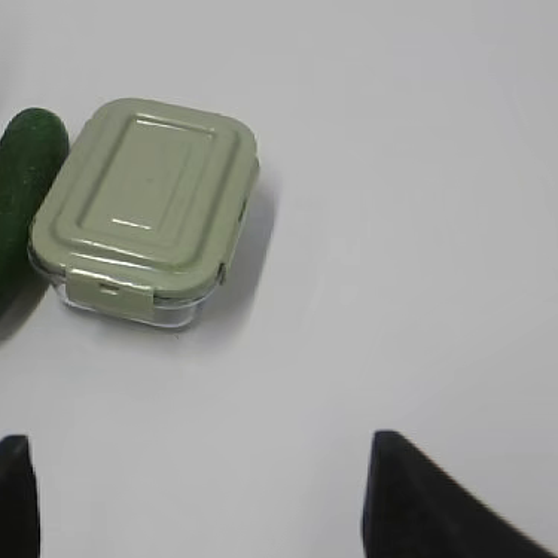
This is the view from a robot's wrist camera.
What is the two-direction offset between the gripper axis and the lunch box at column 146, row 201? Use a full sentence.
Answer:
It's 2.2 cm to the left and 2.5 cm down in the gripper's frame.
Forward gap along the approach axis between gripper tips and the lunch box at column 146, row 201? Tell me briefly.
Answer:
I'd say 28.2 cm.
